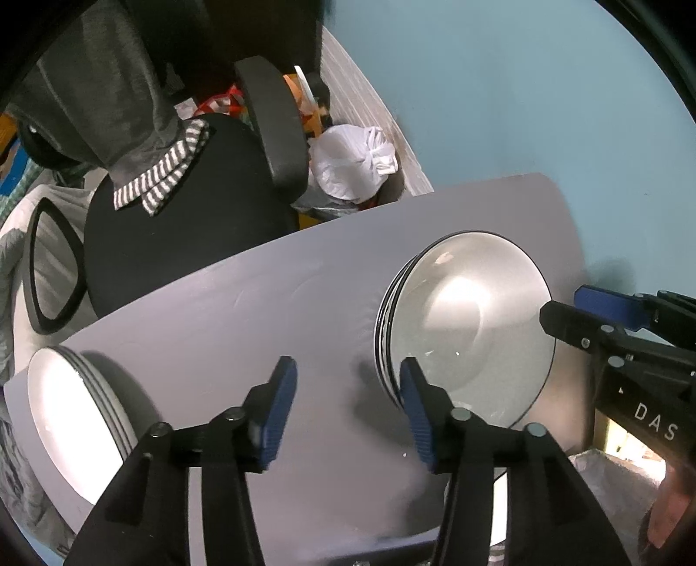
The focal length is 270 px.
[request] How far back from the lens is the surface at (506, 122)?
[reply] Approx. 0.244 m
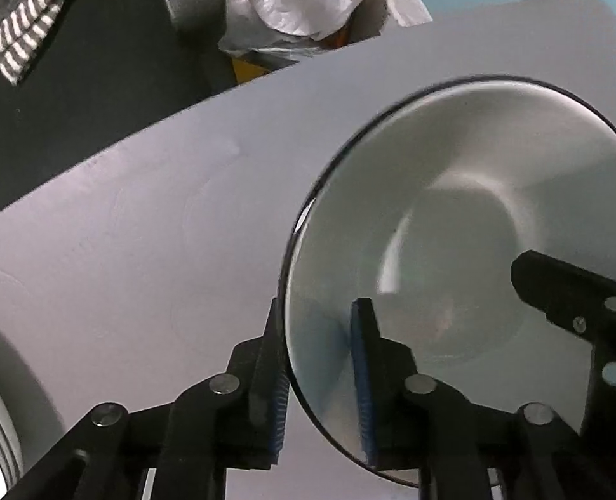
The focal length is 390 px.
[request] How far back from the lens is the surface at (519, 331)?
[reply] Approx. 0.129 m
